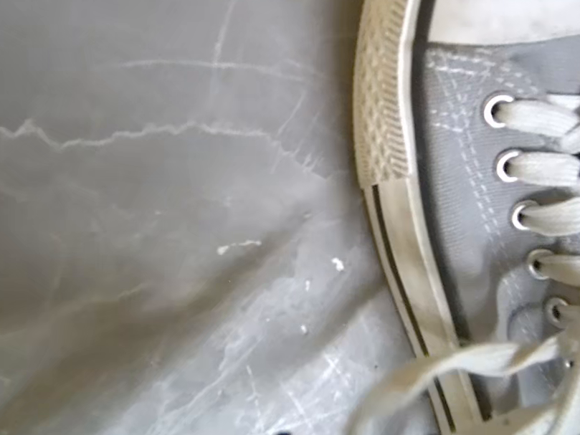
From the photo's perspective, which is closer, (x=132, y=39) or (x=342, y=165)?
(x=132, y=39)

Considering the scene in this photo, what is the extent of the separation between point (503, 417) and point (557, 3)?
103 mm

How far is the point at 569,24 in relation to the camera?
0.119 m

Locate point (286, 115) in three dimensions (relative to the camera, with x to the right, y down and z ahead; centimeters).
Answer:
(0.0, -2.7, 13.7)

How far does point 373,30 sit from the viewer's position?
12.7 cm

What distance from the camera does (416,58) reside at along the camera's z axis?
0.392ft

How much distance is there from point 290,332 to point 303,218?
3.1 cm

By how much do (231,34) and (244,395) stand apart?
9.2 centimetres

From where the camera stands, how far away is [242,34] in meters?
0.131

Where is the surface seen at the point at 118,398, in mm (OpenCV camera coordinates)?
(-40, 41, 126)

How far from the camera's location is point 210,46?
0.128 metres

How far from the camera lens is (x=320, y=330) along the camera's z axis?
145 mm

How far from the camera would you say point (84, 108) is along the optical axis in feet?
0.388

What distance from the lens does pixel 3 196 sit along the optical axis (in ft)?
0.374

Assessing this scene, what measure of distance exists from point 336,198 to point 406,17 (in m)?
0.052

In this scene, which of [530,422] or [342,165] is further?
[342,165]

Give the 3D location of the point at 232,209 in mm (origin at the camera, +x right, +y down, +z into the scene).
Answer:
(-14, -2, 133)

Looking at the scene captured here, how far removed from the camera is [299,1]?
136 millimetres

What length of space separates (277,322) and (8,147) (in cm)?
7.6

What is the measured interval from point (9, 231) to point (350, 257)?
87 mm

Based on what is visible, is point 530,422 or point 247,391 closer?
point 530,422
